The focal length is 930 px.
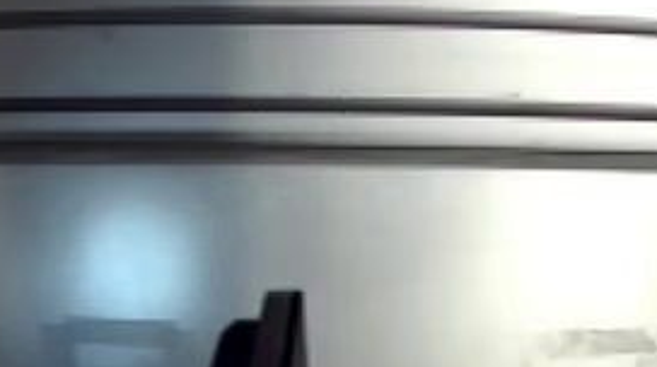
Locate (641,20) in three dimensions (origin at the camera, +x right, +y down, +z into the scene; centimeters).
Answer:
(17.0, -9.0, 48.1)

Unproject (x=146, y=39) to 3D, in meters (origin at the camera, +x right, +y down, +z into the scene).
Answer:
(-0.098, -0.077, 0.490)

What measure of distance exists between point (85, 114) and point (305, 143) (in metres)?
0.125

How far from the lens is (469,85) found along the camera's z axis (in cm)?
49.6

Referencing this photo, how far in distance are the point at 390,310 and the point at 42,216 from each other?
211 millimetres

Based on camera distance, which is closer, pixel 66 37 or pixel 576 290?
pixel 66 37

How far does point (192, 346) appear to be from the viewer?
560 mm

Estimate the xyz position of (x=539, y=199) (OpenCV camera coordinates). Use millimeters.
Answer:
(118, 9, 509)

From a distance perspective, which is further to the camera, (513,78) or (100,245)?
(100,245)

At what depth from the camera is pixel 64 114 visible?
511mm

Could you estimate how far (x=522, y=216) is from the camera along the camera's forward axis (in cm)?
51.4

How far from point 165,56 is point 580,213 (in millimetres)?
247

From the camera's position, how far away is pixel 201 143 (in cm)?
51.3

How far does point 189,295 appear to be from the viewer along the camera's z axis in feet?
1.772

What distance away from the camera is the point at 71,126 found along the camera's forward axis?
1.682 ft

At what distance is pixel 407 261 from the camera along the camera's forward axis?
0.527 meters

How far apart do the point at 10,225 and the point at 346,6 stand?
0.762 feet

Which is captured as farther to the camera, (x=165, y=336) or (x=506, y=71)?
(x=165, y=336)

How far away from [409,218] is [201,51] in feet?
0.480

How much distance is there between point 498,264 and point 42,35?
0.288 meters

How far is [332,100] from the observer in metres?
0.506
